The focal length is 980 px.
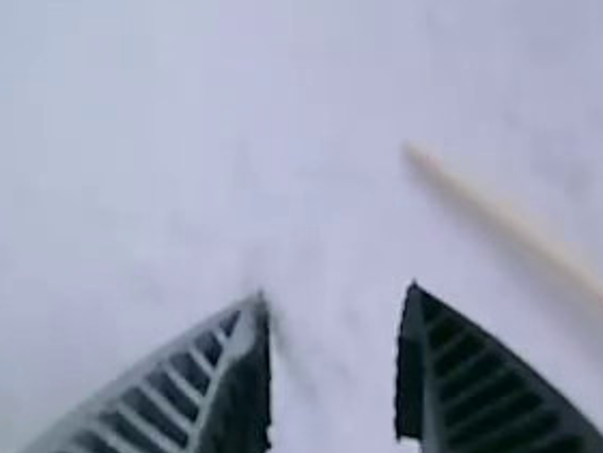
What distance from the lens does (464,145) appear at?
22.1 cm

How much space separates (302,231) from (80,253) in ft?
0.179

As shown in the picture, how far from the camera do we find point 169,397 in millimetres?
117

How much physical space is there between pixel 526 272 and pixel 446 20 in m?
0.065

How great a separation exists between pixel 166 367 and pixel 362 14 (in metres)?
0.140

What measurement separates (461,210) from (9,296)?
10.9 centimetres

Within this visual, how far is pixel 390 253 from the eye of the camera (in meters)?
0.217

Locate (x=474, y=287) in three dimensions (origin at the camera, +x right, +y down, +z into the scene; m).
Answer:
(0.037, 0.013, 0.210)

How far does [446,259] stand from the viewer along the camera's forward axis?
214 mm

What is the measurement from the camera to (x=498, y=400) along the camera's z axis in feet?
0.382

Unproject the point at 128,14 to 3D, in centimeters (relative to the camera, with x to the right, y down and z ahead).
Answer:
(-4.6, -5.6, 25.6)

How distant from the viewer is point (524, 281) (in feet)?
0.683

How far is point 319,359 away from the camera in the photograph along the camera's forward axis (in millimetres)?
214

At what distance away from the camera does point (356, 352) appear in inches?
8.35

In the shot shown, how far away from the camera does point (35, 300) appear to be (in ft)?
0.768

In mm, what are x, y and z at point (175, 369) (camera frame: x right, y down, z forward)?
(-15, 17, 122)

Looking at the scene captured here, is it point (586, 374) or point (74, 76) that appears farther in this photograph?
point (74, 76)

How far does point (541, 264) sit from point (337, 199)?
0.048 m

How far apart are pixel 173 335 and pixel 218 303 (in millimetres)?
12
